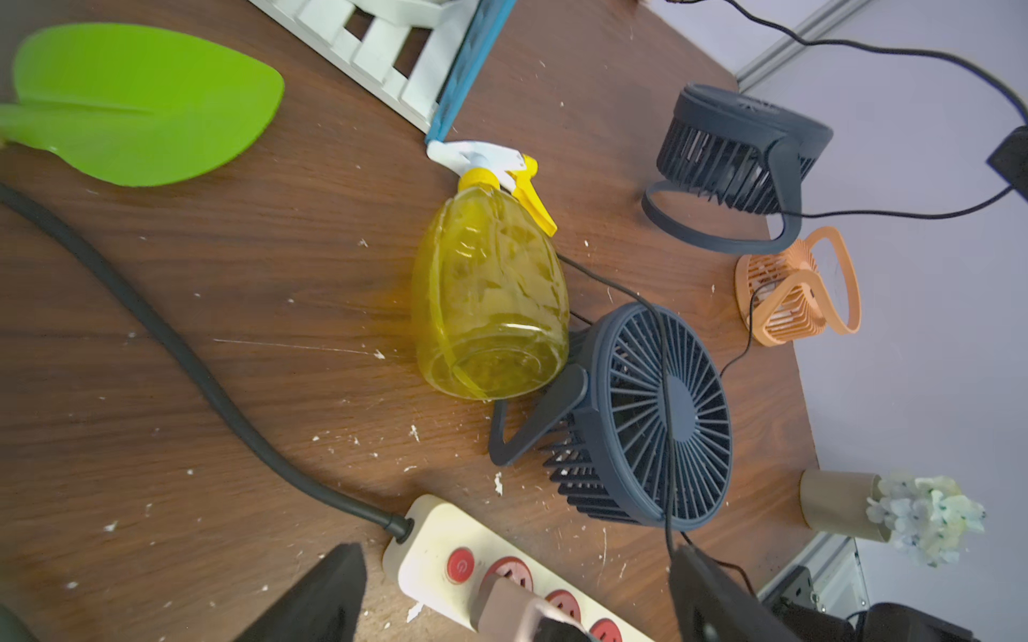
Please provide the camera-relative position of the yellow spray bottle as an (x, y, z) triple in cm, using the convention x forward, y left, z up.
(17.7, 1.1, 2.6)
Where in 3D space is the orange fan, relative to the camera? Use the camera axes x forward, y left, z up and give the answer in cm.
(45.3, -35.3, 4.1)
